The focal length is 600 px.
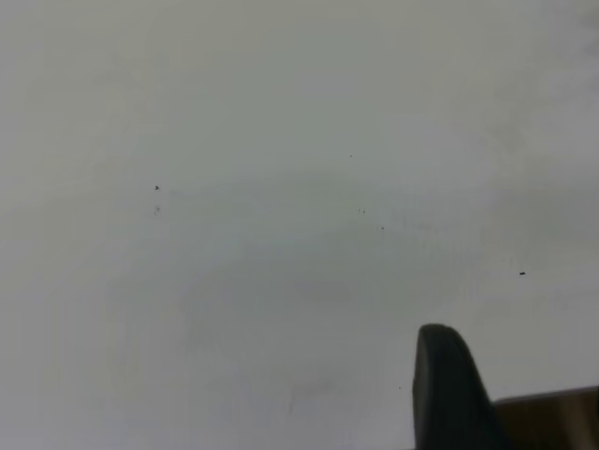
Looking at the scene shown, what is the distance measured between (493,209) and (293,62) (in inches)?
8.82

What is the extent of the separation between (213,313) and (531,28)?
1.279 feet

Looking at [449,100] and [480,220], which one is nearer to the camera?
[480,220]

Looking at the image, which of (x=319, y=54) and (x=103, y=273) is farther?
(x=319, y=54)

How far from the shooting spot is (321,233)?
474 mm

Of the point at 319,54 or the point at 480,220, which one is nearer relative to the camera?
the point at 480,220

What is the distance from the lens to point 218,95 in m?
0.54

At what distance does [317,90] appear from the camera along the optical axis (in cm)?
54.1

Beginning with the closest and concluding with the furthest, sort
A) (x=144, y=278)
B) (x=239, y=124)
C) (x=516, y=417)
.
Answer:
(x=516, y=417), (x=144, y=278), (x=239, y=124)

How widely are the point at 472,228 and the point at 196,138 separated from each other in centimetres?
24.2

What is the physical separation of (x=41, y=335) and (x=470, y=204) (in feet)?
1.12

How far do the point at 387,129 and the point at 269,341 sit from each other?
0.685 ft

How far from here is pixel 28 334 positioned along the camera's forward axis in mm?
446

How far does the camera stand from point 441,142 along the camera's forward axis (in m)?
0.51

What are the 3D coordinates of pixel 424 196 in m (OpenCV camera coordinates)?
(0.101, -0.023, 0.486)

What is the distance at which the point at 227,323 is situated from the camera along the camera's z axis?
44.3 cm

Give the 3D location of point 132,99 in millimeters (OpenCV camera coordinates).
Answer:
(-149, -112, 543)

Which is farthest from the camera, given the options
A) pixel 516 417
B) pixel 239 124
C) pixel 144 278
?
pixel 239 124

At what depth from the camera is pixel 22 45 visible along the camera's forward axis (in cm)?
57.8

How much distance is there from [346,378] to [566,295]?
17.2 centimetres

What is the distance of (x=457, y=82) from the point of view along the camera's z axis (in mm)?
537

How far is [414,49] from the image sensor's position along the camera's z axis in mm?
557

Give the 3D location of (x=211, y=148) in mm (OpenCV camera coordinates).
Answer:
(-75, -66, 516)
